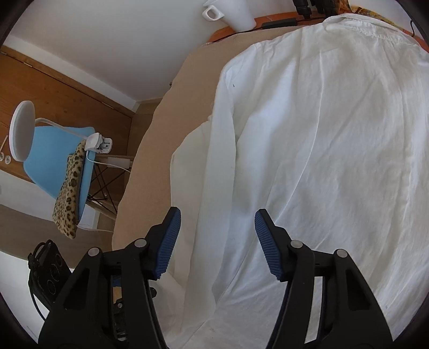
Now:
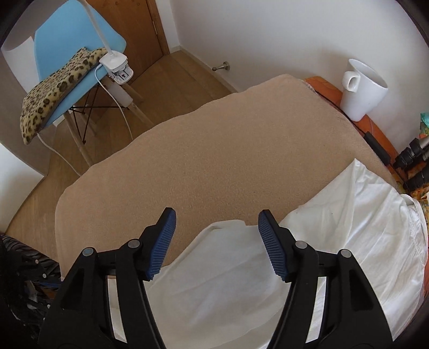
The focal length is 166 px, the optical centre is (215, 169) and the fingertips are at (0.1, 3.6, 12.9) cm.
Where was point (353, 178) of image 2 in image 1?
[259, 54]
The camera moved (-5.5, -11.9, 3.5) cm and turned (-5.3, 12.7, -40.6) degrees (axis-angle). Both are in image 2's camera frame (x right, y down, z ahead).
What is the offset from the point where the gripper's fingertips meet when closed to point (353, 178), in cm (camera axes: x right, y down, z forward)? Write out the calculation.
In image 1: (259, 54)
Lens distortion: too large to triangulate
Estimated depth ≈ 15.0 cm
Right of the camera ≈ 16.9 cm
Down from the camera ≈ 1.0 cm
From the fingertips = (right, down, depth) - fingertips = (16.9, 1.0, 15.0) - (0.1, 3.6, 12.9) = (16.8, -2.6, 2.1) cm
Would the fingertips close on that exact spot? no
